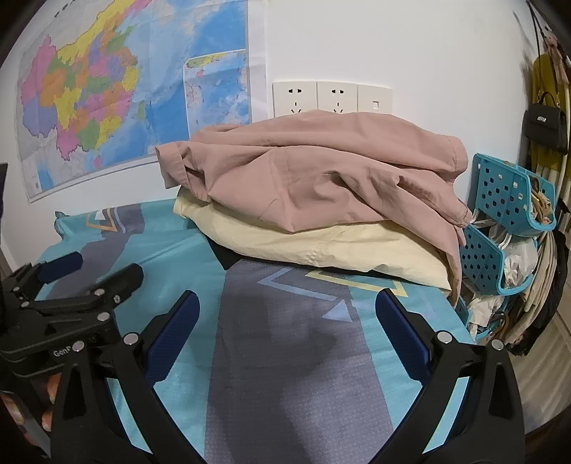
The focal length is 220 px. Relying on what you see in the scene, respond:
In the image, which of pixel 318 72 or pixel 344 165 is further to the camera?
pixel 318 72

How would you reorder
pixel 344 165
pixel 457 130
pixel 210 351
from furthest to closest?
pixel 457 130 > pixel 344 165 > pixel 210 351

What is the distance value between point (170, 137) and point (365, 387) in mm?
527

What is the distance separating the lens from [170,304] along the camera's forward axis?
0.267 meters

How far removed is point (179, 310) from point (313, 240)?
0.206 metres

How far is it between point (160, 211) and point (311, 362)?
17.55 inches

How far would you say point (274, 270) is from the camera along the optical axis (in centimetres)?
32.4

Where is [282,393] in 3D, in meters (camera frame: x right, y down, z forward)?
(-0.002, 0.152, 0.172)

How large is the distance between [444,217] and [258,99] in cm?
38.6

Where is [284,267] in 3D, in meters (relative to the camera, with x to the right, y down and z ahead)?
(-0.001, 0.050, 0.327)

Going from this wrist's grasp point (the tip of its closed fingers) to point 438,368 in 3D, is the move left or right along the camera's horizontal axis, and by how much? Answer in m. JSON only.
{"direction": "right", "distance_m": 0.049}

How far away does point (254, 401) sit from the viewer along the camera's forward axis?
164 mm

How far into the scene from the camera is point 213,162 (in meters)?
0.261

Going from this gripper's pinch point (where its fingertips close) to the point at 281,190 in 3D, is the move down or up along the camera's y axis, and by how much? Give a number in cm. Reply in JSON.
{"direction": "up", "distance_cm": 9.2}

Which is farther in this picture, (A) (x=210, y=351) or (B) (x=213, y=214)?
(B) (x=213, y=214)

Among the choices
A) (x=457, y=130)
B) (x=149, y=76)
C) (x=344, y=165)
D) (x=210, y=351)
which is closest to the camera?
(x=210, y=351)

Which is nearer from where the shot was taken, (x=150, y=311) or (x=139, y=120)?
(x=150, y=311)

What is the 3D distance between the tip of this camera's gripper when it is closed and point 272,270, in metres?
0.197

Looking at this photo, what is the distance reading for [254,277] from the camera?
0.312 metres

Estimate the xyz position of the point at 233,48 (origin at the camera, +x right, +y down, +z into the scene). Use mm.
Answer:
(-99, -361, 311)

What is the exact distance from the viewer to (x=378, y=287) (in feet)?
0.916

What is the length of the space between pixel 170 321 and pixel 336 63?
480mm

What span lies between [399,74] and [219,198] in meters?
0.454

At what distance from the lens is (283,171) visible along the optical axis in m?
0.279

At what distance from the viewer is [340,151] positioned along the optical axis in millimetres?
270

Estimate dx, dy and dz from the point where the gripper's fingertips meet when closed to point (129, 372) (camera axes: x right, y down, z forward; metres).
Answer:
(-0.052, 0.009, -0.081)

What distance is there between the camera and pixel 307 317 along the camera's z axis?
24.9 centimetres
